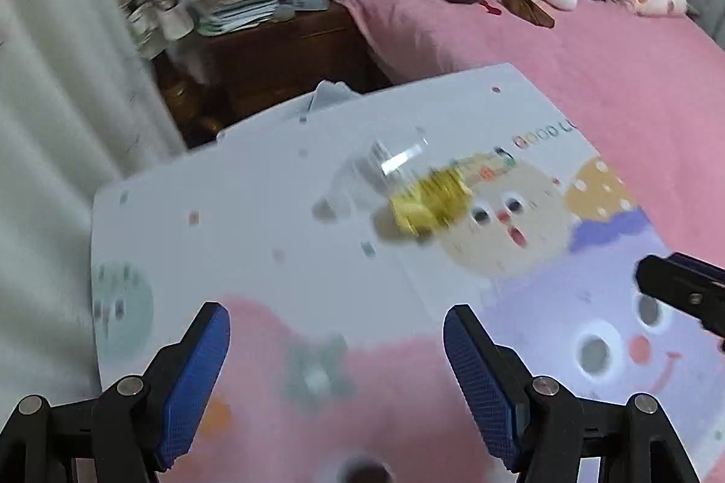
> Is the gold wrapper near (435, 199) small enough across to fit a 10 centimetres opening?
yes
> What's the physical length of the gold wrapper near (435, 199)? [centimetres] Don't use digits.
eight centimetres
